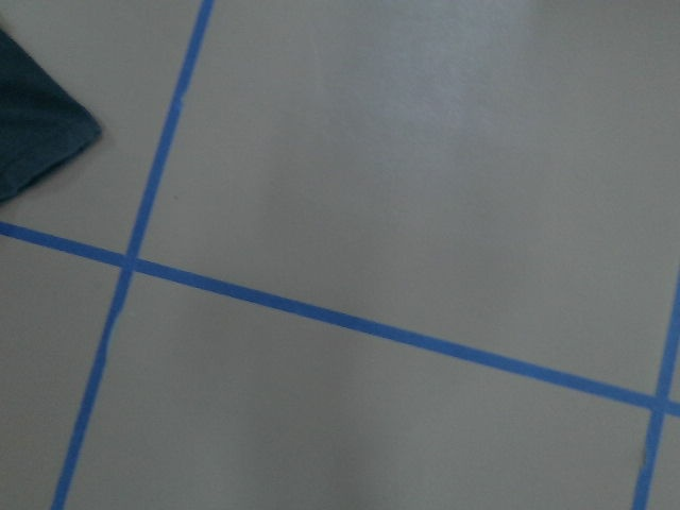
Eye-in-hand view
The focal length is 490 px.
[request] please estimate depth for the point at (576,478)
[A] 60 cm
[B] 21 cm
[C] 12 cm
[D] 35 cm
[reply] [D]
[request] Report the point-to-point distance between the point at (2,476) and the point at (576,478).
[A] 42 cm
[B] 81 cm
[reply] [A]
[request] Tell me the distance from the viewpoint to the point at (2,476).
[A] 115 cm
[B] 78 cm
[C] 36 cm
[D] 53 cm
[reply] [C]
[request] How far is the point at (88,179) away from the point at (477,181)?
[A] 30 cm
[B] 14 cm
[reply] [A]
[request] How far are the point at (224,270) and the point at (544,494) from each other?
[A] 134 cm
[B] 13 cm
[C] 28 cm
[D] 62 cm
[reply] [C]
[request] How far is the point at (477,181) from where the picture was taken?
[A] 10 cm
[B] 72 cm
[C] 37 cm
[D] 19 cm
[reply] [C]
